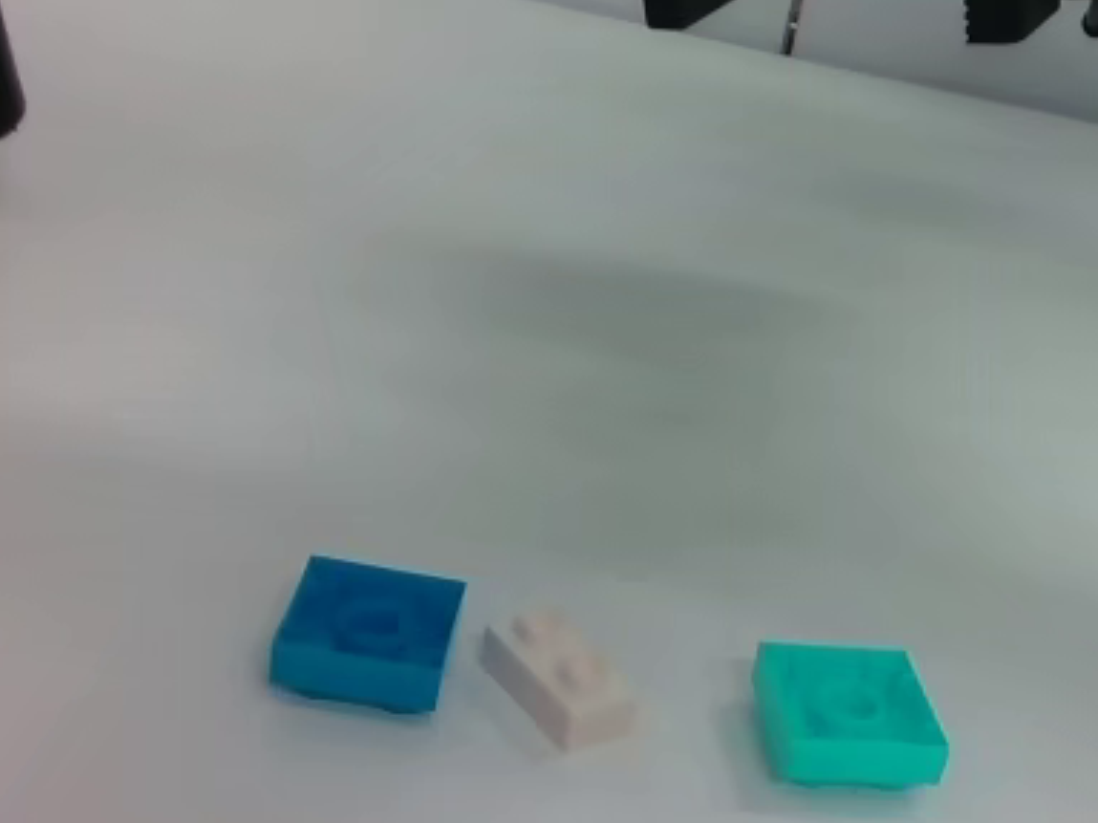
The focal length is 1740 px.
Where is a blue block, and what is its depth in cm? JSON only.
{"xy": [365, 629], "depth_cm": 33.1}
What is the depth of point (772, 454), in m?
0.444
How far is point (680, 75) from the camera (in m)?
0.722
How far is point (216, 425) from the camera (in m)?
0.407
